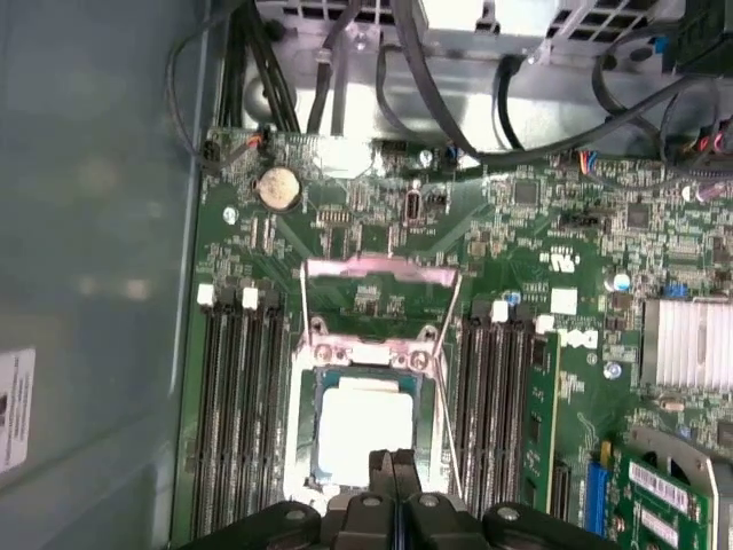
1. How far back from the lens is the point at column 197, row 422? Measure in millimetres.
about 218mm
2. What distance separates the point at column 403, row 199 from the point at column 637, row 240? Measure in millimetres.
about 121mm
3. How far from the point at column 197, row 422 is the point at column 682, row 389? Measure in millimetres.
about 240mm
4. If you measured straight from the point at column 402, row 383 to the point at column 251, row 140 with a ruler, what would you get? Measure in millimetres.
about 134mm
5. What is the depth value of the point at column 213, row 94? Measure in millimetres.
about 236mm
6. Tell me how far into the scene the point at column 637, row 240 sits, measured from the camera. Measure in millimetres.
about 228mm
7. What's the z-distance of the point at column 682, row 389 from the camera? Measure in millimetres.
about 224mm
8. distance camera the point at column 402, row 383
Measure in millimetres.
about 219mm
